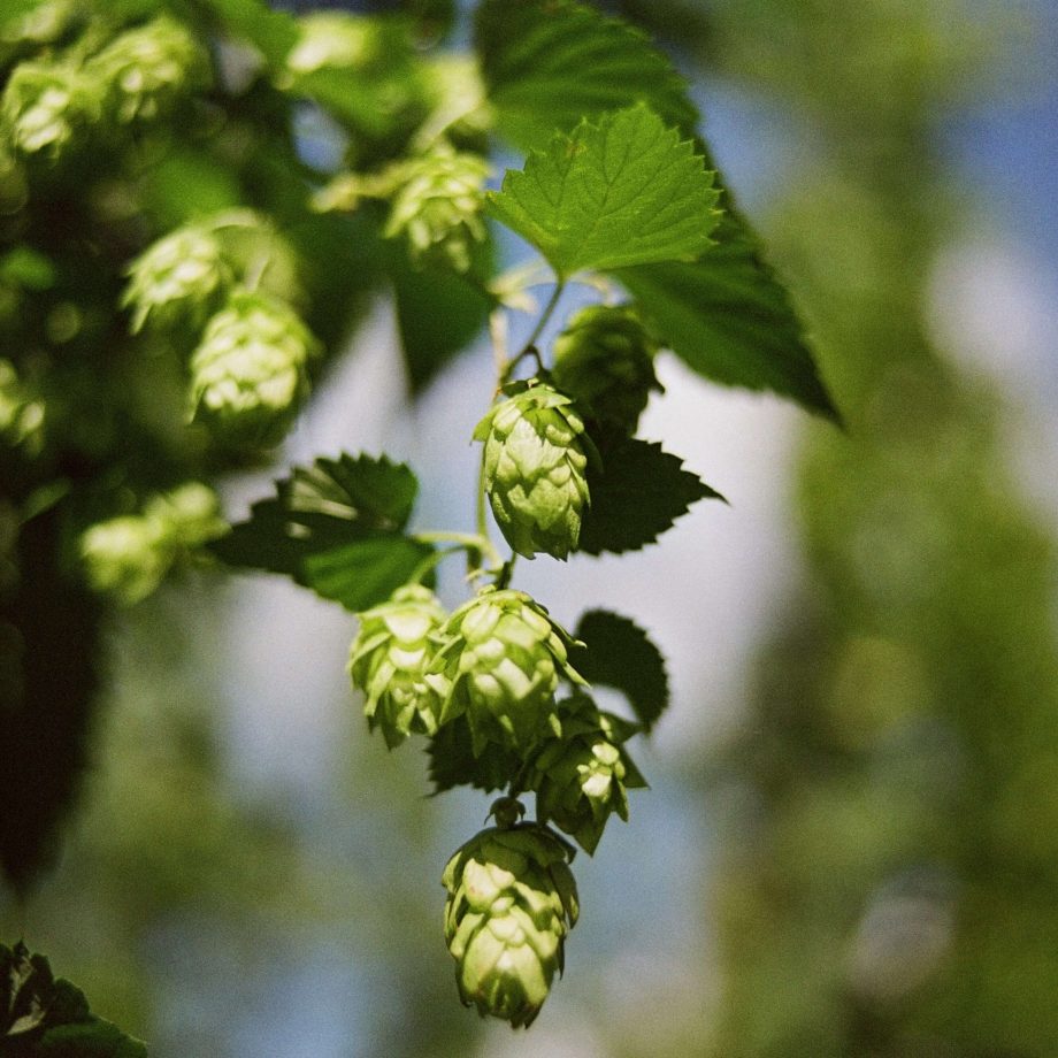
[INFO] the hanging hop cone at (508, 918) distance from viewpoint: 0.290 m
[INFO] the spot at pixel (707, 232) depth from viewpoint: 0.321 m
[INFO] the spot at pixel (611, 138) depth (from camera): 0.305 m
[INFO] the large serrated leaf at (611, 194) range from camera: 0.315 m
